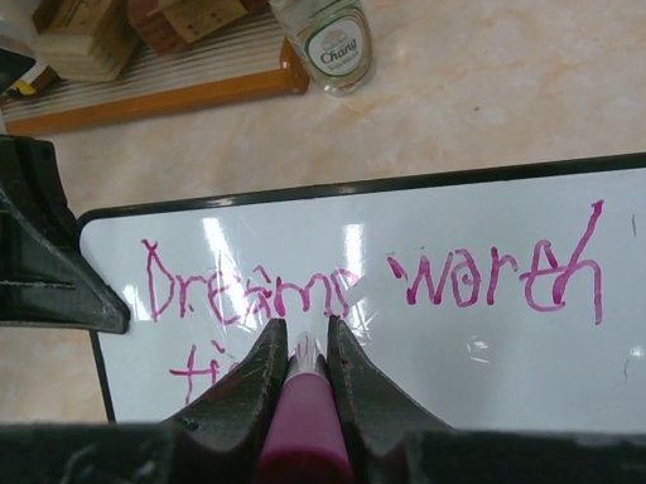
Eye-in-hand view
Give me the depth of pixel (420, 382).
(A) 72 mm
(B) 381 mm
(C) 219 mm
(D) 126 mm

C

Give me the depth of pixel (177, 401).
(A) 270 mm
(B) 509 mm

A

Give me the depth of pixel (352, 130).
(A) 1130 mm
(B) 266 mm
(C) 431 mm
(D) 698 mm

C

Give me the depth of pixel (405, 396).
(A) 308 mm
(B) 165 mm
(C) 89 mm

C

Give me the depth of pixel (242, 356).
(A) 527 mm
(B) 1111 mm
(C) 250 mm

C

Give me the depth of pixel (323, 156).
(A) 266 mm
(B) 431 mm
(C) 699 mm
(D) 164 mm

B

